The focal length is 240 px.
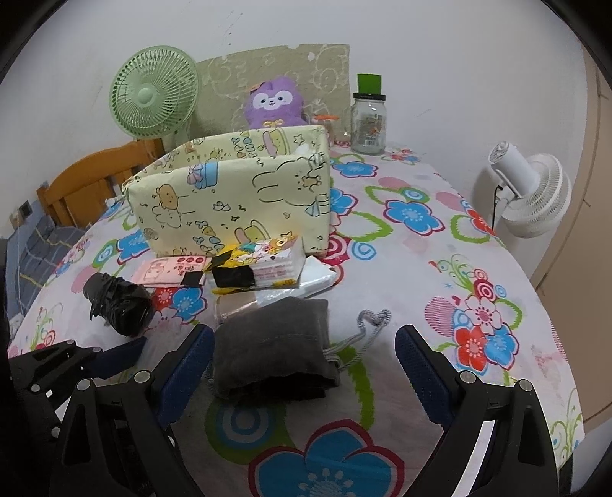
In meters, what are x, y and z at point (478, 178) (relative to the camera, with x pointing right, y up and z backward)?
(0.580, 0.278, -0.589)

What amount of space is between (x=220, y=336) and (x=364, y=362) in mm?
94

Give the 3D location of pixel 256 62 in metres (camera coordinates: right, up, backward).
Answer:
(-0.123, 0.508, -0.432)

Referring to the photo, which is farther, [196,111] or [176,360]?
[196,111]

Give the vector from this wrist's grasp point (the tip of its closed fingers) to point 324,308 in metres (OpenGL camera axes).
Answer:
(0.012, 0.007, -0.018)

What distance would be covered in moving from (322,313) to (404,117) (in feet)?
2.031

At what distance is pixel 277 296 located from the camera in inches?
6.71

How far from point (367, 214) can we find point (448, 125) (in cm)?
52.6

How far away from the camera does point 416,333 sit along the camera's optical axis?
9.8 cm

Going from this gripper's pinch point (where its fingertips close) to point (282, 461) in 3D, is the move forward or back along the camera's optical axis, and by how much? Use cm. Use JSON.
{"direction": "back", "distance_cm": 3.3}

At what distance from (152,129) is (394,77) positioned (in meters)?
0.594

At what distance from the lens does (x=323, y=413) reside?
0.118 m

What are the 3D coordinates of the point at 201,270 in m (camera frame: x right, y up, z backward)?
(-0.099, -0.008, -0.212)

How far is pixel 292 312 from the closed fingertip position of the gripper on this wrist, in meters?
0.012

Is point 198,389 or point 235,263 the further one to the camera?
point 235,263

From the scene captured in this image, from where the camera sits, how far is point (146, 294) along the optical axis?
0.559 feet

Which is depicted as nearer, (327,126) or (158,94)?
(158,94)

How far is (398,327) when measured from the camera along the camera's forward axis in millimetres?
159

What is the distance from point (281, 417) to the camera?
117 millimetres

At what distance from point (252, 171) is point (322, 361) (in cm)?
13.5

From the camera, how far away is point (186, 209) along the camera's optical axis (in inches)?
7.18

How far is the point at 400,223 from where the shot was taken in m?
0.259

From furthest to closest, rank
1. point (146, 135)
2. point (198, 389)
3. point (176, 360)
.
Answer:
point (146, 135) → point (198, 389) → point (176, 360)

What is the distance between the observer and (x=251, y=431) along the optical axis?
0.111 metres

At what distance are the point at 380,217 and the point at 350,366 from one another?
18.7cm

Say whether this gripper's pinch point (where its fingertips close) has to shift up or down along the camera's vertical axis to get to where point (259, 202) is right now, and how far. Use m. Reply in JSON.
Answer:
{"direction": "up", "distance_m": 0.084}

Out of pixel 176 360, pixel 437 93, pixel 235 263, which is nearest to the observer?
pixel 176 360
